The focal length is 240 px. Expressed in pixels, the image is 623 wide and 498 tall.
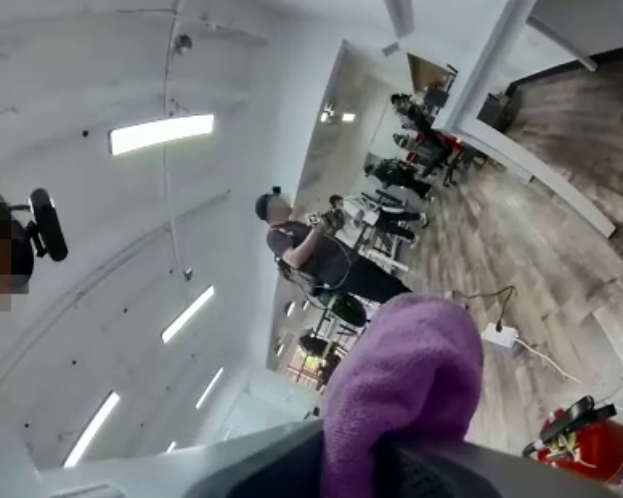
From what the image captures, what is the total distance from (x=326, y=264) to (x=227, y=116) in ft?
9.80

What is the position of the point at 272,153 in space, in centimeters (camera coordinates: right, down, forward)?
(-62.0, -148.2, 381.1)

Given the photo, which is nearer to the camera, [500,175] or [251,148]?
[500,175]

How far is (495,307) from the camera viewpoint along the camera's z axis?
106.0 centimetres

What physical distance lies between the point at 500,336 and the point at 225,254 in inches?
193.68

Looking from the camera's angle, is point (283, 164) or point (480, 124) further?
point (283, 164)

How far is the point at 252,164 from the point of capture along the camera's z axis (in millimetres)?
4017

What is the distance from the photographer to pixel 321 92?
311.5 cm

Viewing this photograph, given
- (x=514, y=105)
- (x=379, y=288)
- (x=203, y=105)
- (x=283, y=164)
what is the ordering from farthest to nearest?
(x=283, y=164) > (x=203, y=105) > (x=514, y=105) > (x=379, y=288)

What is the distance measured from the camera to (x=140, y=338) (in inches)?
142.77

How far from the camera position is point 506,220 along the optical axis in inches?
53.51

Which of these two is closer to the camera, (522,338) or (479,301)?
(522,338)

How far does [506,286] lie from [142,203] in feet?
12.08

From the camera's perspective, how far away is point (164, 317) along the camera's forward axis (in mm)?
4161

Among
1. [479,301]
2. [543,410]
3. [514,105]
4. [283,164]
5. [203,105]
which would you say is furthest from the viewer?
[283,164]

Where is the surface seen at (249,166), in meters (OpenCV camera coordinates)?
(-1.017, -1.364, 4.046)

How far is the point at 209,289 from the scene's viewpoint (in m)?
3.98

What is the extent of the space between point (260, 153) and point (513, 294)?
3824 mm

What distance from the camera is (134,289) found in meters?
3.27

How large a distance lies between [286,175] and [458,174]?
258.5cm

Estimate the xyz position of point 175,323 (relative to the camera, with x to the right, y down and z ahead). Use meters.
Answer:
(-2.001, 0.996, 3.265)

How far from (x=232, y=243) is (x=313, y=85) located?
323.6cm

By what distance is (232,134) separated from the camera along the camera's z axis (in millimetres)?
3749
